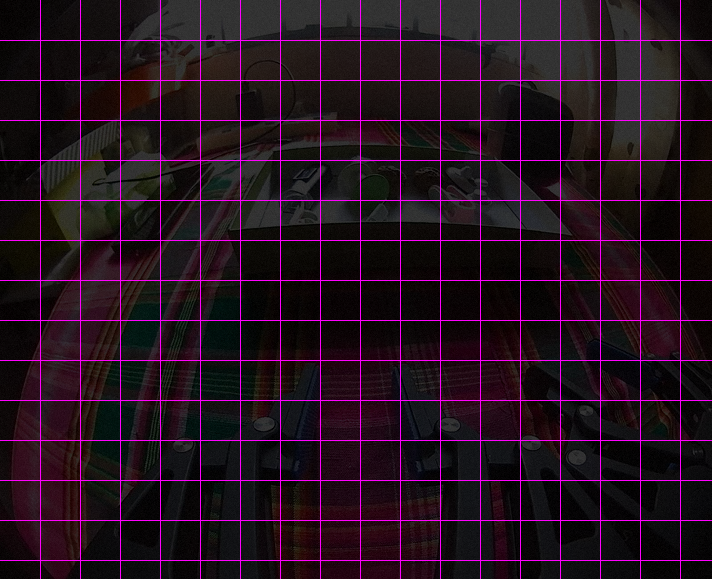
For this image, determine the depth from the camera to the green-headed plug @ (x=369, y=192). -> 20.2 centimetres
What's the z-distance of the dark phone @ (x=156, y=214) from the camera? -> 25.1 centimetres
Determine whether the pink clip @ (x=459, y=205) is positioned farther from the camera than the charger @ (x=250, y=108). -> nope
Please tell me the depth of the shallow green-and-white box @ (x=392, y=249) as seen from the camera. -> 16.2 centimetres
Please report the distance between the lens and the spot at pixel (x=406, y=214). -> 21.7 centimetres
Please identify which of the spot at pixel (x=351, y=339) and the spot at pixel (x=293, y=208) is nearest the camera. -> the spot at pixel (x=351, y=339)
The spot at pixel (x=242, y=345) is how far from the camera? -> 13.9 centimetres
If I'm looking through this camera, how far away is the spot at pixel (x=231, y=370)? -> 12.9 centimetres
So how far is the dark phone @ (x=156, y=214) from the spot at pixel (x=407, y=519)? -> 36.3 centimetres
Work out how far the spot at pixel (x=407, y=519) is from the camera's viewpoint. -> 8.5 centimetres
